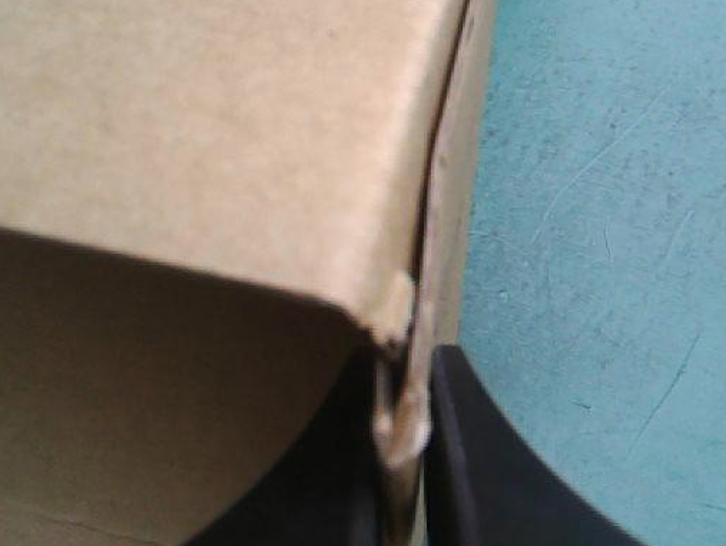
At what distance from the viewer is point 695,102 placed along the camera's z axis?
0.30 metres

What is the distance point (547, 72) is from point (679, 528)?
0.620 ft

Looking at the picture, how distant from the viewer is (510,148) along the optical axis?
295mm

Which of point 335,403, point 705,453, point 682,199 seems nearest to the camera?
point 335,403

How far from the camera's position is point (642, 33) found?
1.033 feet

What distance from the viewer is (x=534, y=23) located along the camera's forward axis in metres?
0.32

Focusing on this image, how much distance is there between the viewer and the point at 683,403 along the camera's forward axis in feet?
0.82

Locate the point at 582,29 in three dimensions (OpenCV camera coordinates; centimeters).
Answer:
(10.2, -11.3, 31.8)

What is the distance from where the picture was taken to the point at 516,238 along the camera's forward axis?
0.914ft

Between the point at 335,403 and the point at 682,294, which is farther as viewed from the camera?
the point at 682,294

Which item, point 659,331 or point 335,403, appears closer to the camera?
point 335,403

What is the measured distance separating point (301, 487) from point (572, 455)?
0.613ft

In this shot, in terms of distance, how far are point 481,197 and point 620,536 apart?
0.743ft

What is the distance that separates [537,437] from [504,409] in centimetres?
1.4

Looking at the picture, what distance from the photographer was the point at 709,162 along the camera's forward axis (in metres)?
0.29

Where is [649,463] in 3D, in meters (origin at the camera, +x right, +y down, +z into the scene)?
(0.097, 0.064, 0.243)

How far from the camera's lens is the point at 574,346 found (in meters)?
0.26

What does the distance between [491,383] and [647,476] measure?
59 mm

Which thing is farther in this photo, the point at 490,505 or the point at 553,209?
the point at 553,209

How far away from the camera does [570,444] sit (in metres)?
0.25

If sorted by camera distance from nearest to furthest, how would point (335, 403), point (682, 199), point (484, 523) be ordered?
point (484, 523) → point (335, 403) → point (682, 199)

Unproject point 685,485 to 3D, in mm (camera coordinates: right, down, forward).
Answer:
(107, 70, 240)

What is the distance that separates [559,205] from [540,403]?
81 millimetres
